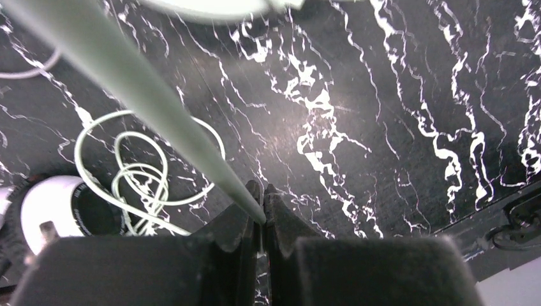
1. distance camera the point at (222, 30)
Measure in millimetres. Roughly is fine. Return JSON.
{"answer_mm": 272}
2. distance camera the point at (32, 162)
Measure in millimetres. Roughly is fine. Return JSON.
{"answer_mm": 287}
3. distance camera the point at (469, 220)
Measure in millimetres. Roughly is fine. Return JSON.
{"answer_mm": 380}
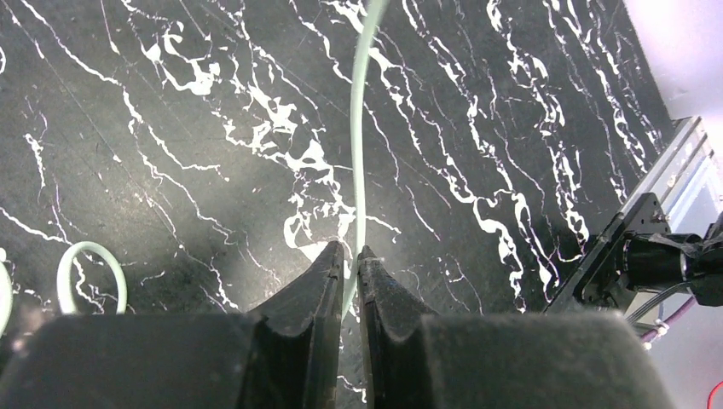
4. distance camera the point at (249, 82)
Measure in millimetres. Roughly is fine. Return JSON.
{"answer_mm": 239}
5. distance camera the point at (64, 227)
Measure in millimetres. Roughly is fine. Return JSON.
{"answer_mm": 188}
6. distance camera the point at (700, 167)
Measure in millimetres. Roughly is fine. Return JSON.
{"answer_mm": 539}
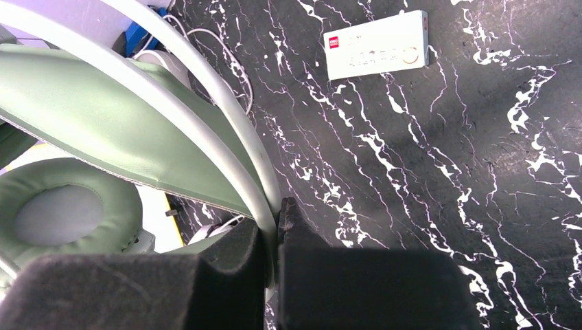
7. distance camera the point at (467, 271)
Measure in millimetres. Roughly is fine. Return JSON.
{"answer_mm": 388}
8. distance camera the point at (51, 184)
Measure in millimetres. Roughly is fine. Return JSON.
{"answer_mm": 184}
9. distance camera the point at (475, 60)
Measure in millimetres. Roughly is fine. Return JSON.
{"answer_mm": 308}
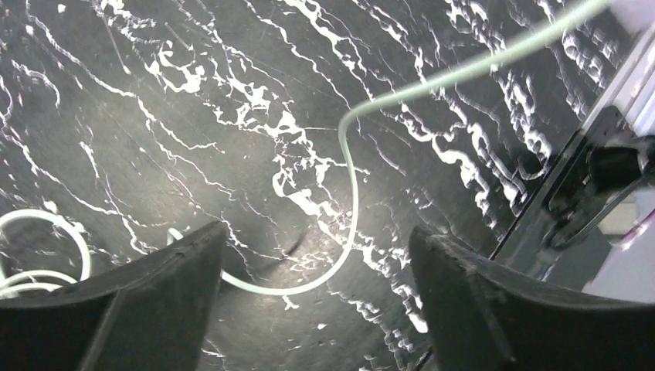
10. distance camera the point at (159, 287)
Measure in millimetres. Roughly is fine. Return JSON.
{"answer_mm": 88}
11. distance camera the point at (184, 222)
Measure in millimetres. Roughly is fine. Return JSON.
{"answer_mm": 255}
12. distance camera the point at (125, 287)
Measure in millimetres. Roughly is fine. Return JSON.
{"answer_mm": 75}
